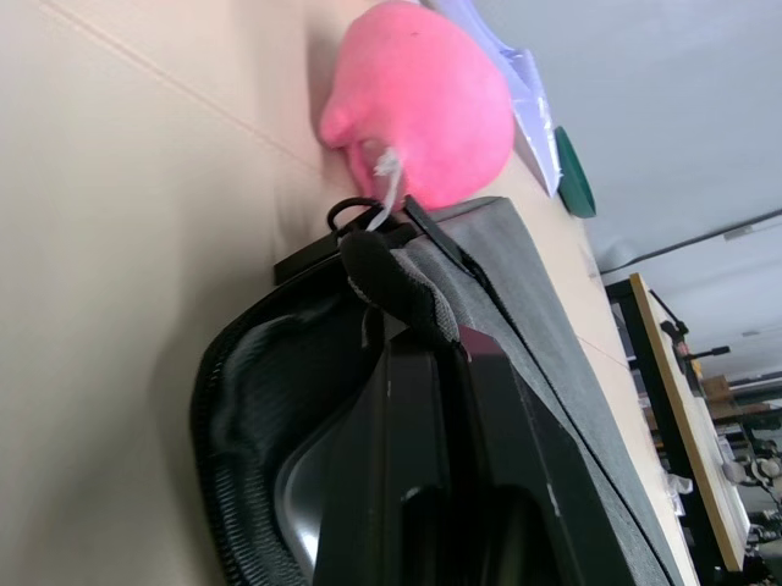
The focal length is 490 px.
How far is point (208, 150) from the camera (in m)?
0.15
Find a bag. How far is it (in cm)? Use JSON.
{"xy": [482, 414], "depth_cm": 6.5}
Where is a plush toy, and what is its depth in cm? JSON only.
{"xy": [419, 106], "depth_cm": 19.0}
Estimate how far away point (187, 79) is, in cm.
15.5
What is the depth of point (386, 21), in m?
0.20
